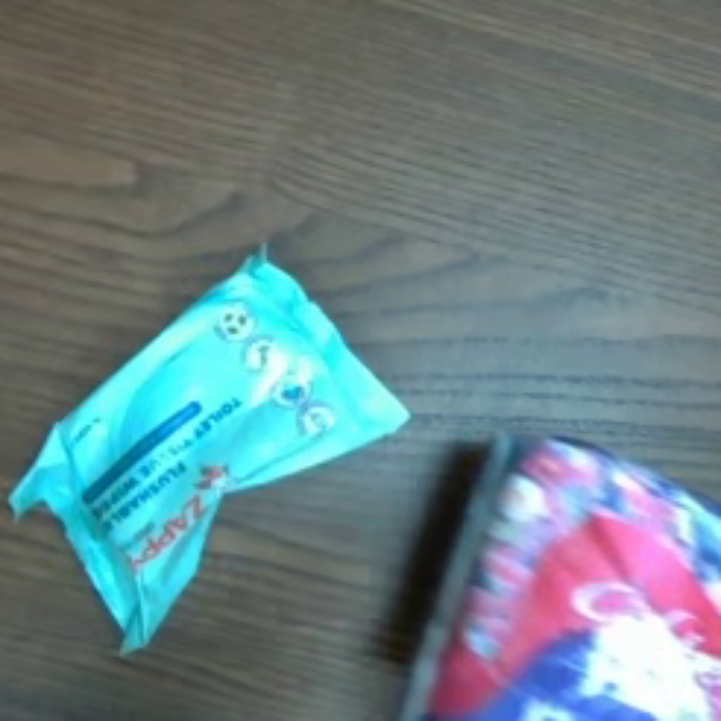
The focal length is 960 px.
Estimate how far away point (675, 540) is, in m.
0.306
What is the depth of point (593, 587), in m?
0.299
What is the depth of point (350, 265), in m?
0.365
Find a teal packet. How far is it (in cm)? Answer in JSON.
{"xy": [244, 397], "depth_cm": 32.8}
